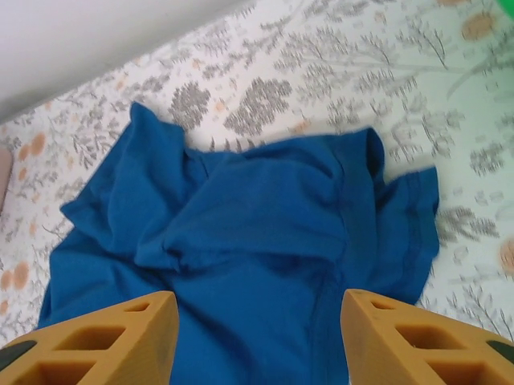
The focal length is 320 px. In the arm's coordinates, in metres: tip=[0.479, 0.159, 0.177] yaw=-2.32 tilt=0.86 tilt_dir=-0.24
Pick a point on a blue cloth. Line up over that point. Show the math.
Blue cloth: pixel (259, 236)
Spot straight below the gripper: (369, 288)
Gap right in the picture ≈ -0.053 m
Gap up in the picture ≈ 0.034 m
Picture right, in the arm's axes = (cos(yaw), sin(yaw)) = (cos(-2.32), sin(-2.32)) = (-0.681, -0.732)
Picture up, in the arm's axes = (-sin(yaw), cos(yaw)) = (0.732, -0.681)
Move = gap right × picture right + gap up × picture up = -0.053 × (-0.681, -0.732) + 0.034 × (0.732, -0.681) = (0.061, 0.016) m
Target = tip + move = (0.479, 0.159) + (0.061, 0.016) = (0.540, 0.175) m
Length of the move = √(0.061² + 0.016²) = 0.063 m
Lined up before the move (within 0.02 m)? 0.063 ≥ 0.02, so no
